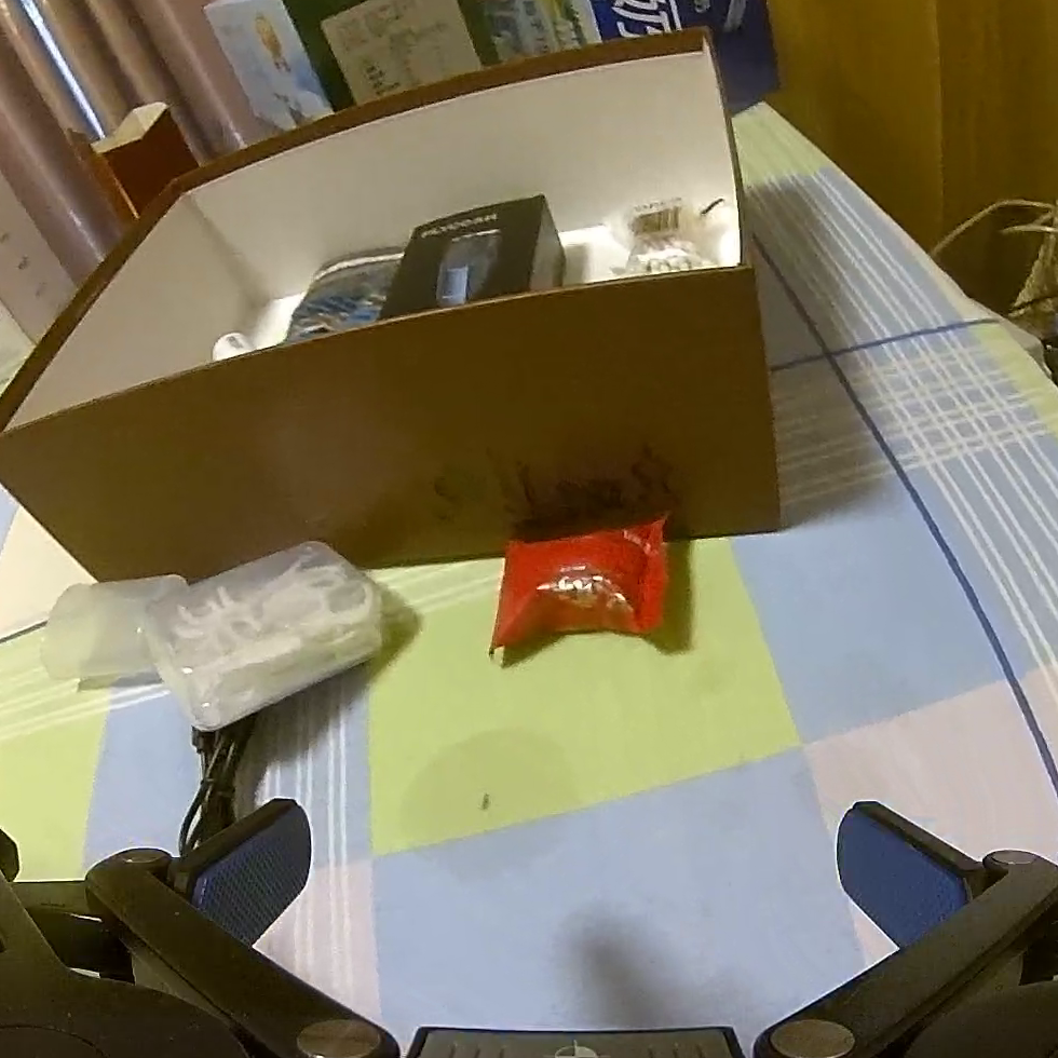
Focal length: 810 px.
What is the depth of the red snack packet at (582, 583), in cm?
28.4
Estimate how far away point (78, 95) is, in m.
1.01
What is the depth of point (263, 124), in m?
0.60
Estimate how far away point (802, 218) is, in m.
0.41
